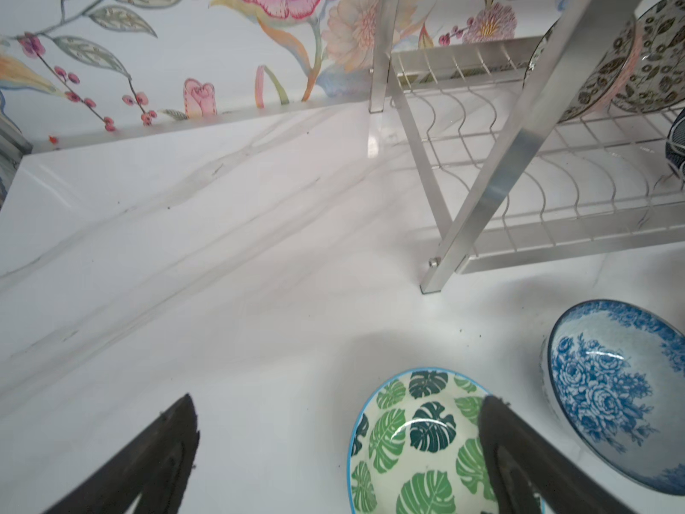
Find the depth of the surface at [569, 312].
23.3cm
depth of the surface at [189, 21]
35.1cm
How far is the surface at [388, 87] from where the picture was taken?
38.5cm
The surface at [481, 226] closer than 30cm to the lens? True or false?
True
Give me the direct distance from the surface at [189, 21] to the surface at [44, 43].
17.2cm
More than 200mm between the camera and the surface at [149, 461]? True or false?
False
